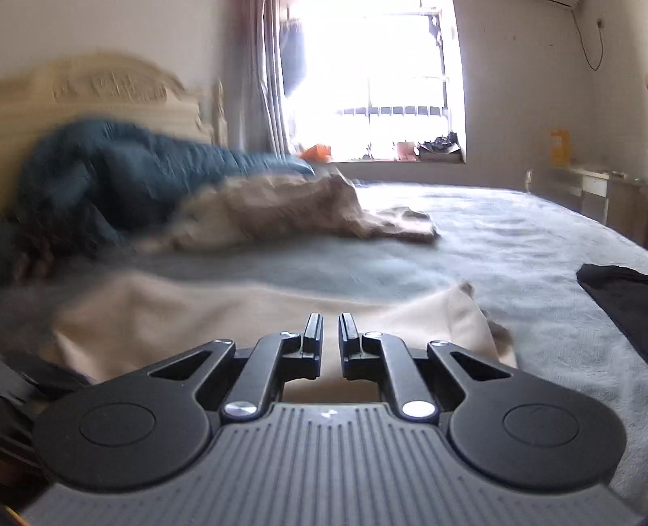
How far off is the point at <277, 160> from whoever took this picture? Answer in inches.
60.0 inches
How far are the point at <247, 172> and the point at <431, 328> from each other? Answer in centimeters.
119.9 centimeters
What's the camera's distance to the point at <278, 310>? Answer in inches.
11.4 inches
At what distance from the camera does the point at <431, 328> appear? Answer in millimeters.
212 millimeters
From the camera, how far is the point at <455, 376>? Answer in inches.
2.6 inches
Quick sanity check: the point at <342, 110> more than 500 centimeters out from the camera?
no
